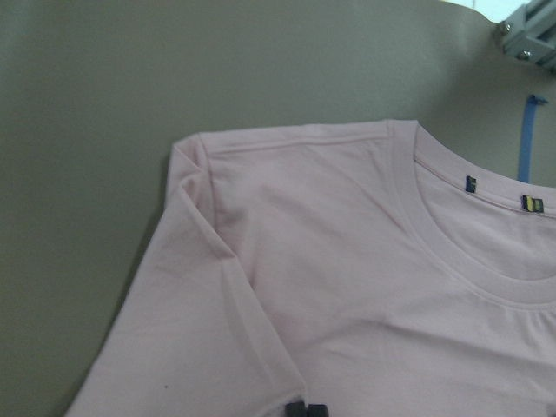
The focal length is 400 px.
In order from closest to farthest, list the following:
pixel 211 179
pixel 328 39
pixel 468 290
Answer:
pixel 211 179 < pixel 468 290 < pixel 328 39

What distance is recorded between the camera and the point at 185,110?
0.26m

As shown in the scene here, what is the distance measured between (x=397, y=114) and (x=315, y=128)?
0.211 ft

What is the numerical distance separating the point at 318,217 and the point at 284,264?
0.04 m

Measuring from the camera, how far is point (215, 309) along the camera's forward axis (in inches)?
9.14

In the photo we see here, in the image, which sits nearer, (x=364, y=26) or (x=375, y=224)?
(x=375, y=224)

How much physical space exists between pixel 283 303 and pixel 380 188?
0.10 m

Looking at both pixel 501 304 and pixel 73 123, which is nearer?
pixel 73 123

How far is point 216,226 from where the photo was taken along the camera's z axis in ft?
0.81

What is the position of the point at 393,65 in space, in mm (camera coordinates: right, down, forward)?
(86, -109, 302)

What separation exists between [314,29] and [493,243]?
20.1cm

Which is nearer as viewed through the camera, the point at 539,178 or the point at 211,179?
the point at 211,179

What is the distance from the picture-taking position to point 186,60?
0.878 feet

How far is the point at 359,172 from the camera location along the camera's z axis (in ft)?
0.90

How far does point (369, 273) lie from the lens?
10.24 inches

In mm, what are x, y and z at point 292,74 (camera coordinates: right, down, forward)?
(10, -95, 282)

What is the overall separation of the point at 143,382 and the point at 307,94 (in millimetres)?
207

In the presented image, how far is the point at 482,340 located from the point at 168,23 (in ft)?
0.97

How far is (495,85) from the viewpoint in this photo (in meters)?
0.32

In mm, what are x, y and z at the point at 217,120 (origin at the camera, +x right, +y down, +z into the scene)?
(-39, -59, 263)

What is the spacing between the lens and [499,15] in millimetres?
333

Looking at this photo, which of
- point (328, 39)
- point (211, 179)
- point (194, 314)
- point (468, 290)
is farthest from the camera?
point (328, 39)

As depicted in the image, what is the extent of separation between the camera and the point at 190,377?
22.1cm
